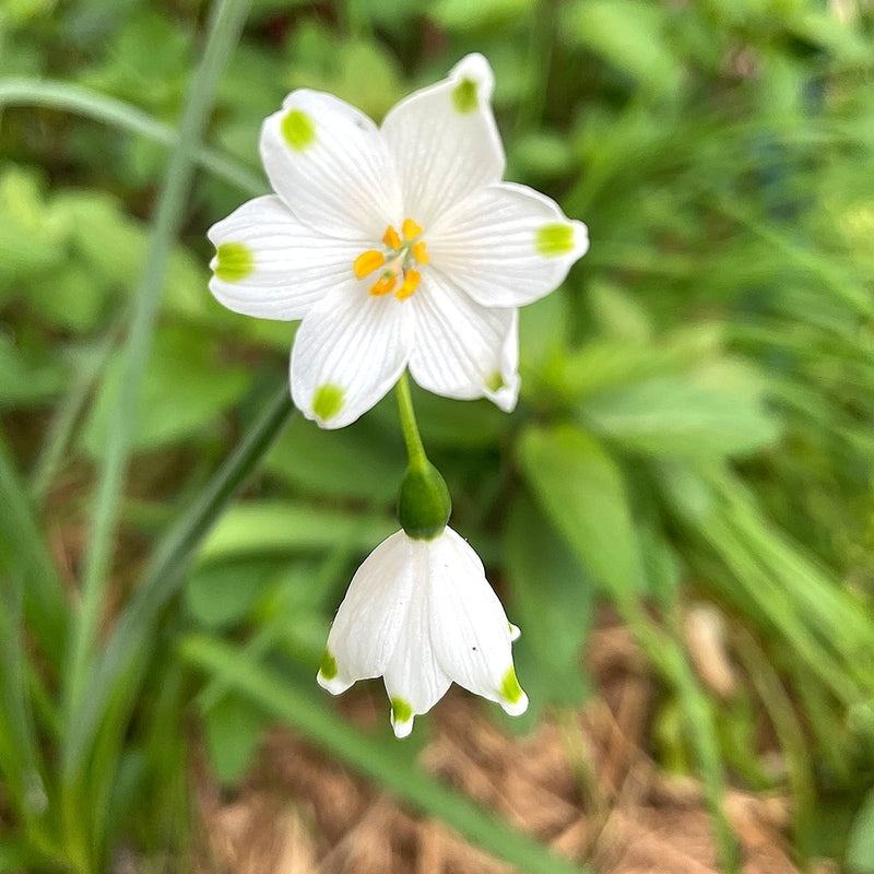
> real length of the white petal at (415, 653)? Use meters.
0.017 m
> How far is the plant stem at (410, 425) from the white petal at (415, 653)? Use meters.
0.020 m
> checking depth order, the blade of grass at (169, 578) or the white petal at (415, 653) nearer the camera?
the white petal
